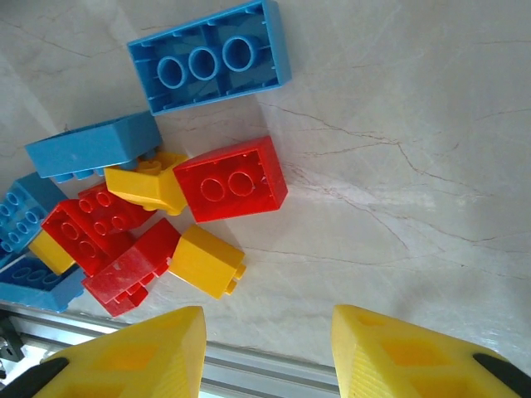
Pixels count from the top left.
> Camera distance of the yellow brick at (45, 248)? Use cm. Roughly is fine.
24 cm.
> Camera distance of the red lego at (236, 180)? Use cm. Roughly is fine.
16 cm.
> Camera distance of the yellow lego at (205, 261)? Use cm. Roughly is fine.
19 cm.
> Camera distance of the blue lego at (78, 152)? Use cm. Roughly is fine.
16 cm.
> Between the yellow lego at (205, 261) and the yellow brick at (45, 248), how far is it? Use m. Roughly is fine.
0.13 m.
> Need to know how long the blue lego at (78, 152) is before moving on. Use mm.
69 mm.
